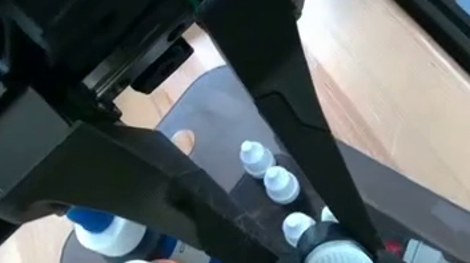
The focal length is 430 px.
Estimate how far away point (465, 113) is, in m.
0.271
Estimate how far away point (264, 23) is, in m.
0.099
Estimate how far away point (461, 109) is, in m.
0.273
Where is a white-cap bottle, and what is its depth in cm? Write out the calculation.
Location: (257, 158)
Endpoints: (241, 144), (266, 169)
Size in the image = sqrt((266 - 241)^2 + (169 - 144)^2) = 35 px
True size: about 2.2 cm
Distance = focal length * true size / size in the image = 430 * 2.2 / 35 = 27.0 cm
